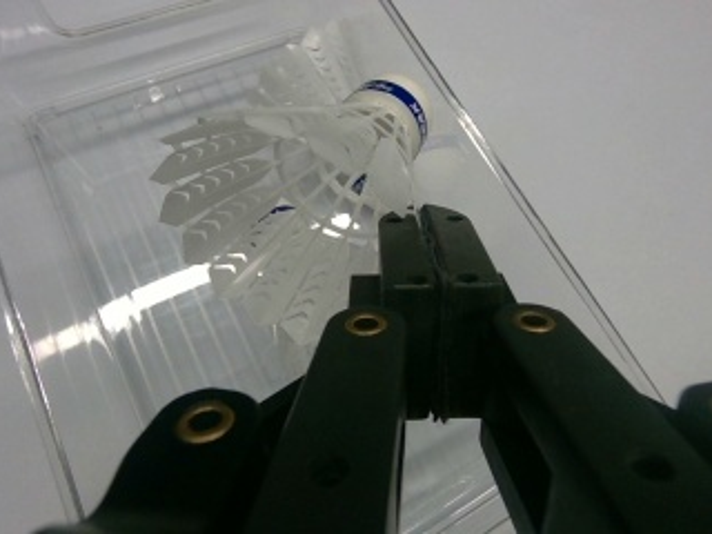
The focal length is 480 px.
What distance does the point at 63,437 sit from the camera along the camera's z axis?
0.639ft

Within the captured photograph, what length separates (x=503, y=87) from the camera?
0.274m

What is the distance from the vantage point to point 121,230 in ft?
0.741

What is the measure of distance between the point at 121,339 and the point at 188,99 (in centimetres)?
12.5

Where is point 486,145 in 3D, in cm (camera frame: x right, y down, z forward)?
(7.1, -6.6, 25.8)

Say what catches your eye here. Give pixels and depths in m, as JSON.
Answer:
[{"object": "blue-banded cork", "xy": [397, 107], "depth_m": 0.139}]

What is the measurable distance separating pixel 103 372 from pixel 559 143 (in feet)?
0.826

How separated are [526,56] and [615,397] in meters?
0.276

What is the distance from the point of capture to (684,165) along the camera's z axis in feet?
0.871

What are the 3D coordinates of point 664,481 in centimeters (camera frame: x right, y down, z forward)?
(3.2, 2.2, 4.7)

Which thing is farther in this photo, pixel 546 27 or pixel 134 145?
pixel 546 27

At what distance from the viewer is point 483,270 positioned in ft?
0.294

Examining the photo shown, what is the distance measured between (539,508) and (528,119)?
0.804 ft

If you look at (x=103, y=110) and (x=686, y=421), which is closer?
(x=686, y=421)

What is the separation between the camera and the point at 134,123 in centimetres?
24.5

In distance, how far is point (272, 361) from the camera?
210mm

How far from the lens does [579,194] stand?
0.829 ft
